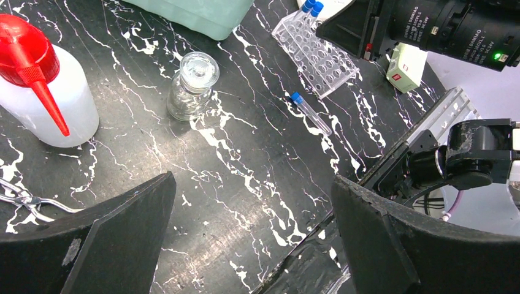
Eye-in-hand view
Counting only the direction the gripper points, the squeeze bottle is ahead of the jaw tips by 4cm.
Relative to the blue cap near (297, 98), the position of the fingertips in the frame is lower.
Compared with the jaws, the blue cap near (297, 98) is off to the right.
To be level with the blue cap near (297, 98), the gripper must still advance 23cm.
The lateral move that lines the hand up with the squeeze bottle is 12cm left.
